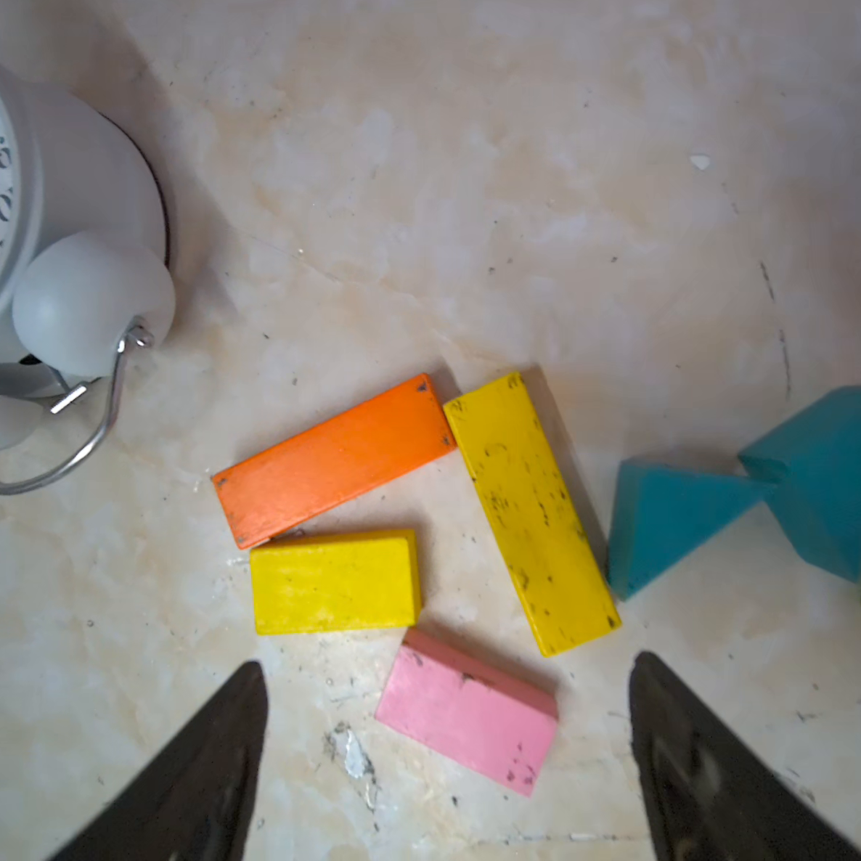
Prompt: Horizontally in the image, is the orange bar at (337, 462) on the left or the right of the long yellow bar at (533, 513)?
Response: left

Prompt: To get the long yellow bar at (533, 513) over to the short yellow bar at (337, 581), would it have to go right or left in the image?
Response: left

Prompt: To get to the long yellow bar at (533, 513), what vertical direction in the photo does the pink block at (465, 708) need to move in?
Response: up

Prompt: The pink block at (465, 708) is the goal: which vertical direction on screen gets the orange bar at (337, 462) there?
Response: down

